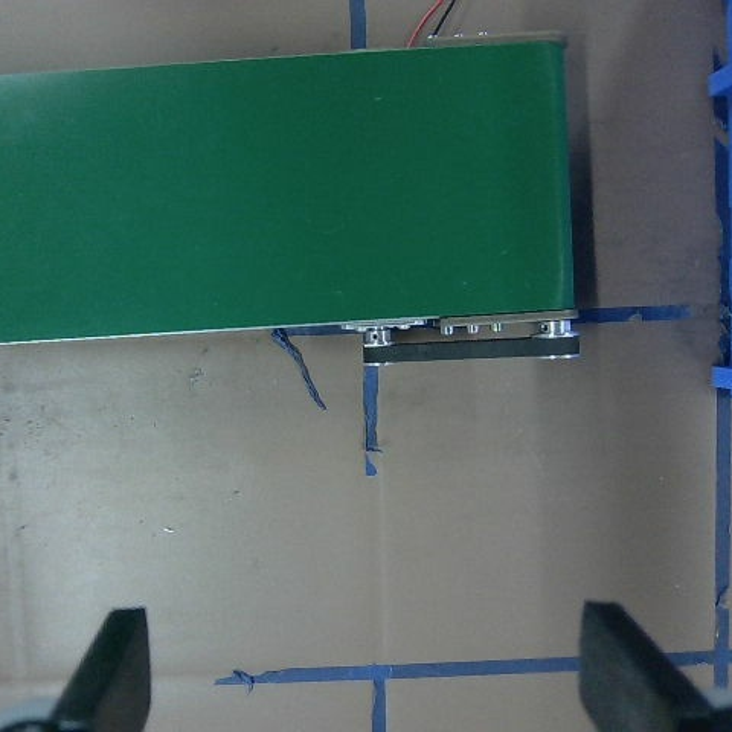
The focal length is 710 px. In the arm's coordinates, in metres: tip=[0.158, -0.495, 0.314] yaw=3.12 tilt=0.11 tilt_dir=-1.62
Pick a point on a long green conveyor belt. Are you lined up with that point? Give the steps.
Long green conveyor belt: pixel (368, 183)
Spot straight below the gripper: (326, 451)
Gap right in the image: about 0.025 m
Gap up in the image: about 0.161 m
Image right, in the arm's axes = (cos(yaw), sin(yaw)) = (cos(3.12), sin(3.12)) = (-1.000, 0.022)
Image up, in the arm's axes = (-sin(yaw), cos(yaw)) = (-0.022, -1.000)
Move = gap right * image right + gap up * image up = 0.025 * (-1.000, 0.022) + 0.161 * (-0.022, -1.000) = (-0.029, -0.160) m
New position = tip + move = (0.158, -0.495) + (-0.029, -0.160) = (0.129, -0.655) m
Distance to move = sqrt((-0.029)^2 + (-0.160)^2) = 0.163 m
Lined up (within 0.02 m)? 0.163 >= 0.02, so no
